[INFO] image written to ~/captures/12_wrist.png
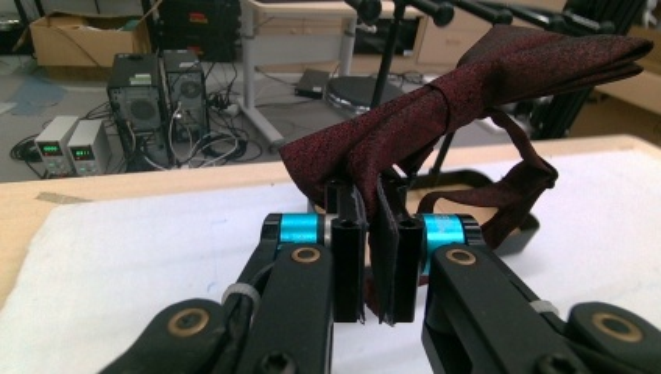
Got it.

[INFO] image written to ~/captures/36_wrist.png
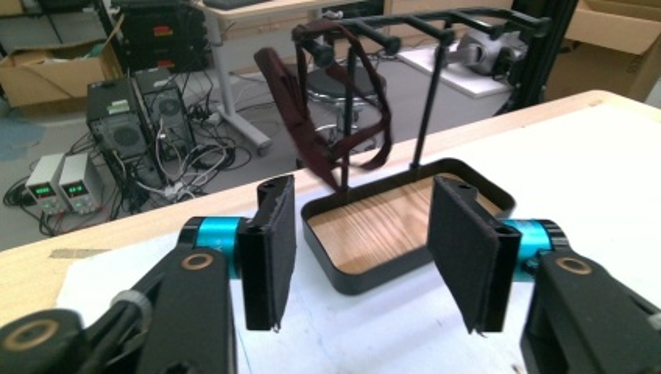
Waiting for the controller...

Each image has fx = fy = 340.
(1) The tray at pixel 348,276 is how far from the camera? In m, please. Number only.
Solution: 0.27
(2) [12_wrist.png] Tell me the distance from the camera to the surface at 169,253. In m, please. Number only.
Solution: 0.27
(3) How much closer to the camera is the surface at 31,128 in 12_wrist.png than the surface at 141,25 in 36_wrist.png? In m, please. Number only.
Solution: 0.71
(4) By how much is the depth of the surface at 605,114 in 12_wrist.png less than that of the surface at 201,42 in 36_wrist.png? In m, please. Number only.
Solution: 0.68
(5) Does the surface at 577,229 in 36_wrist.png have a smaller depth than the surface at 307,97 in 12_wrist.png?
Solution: Yes
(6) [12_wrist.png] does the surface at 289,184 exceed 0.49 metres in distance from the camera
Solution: No
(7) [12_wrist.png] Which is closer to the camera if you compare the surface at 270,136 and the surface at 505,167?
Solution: surface at 505,167
